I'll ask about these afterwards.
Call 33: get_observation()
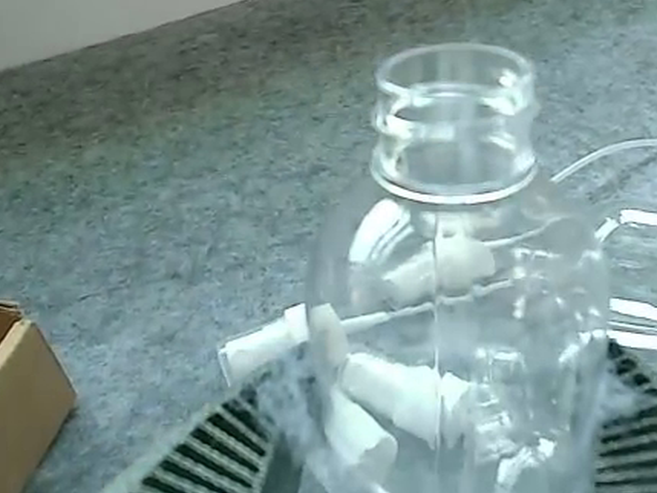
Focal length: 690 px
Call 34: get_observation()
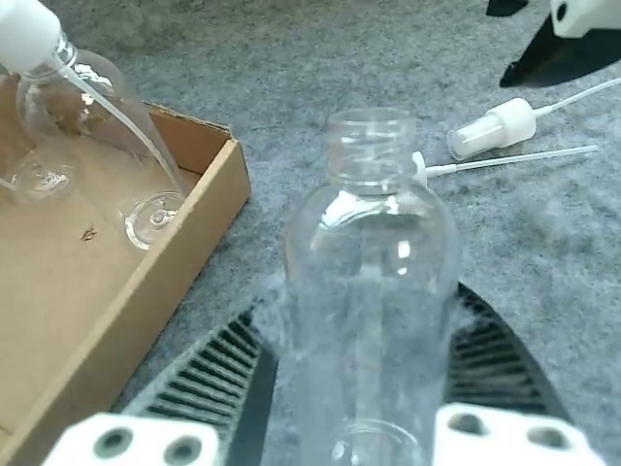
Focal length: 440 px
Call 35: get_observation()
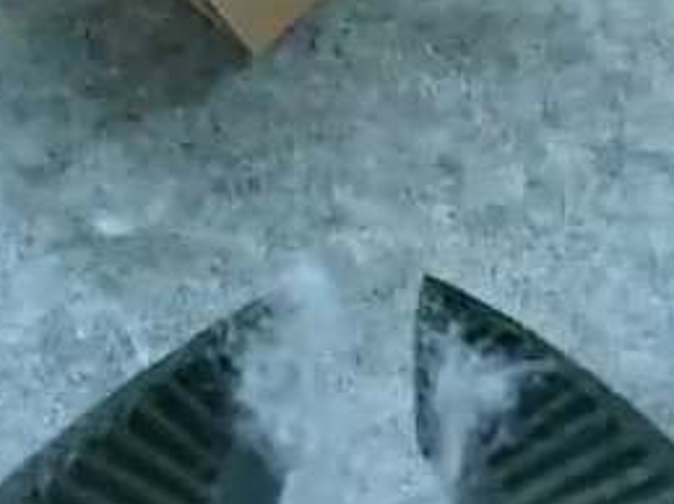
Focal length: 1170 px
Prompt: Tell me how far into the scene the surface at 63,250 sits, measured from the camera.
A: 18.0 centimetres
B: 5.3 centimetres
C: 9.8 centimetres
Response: A

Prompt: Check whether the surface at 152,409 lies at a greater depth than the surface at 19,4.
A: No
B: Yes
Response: A

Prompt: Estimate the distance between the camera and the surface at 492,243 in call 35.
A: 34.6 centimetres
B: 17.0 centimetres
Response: B

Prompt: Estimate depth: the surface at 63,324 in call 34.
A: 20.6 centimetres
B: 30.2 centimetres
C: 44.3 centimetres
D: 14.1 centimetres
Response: A

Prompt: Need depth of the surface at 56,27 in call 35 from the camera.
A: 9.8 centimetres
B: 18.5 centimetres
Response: B

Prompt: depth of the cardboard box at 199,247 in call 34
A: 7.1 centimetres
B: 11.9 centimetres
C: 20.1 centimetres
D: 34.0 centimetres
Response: C

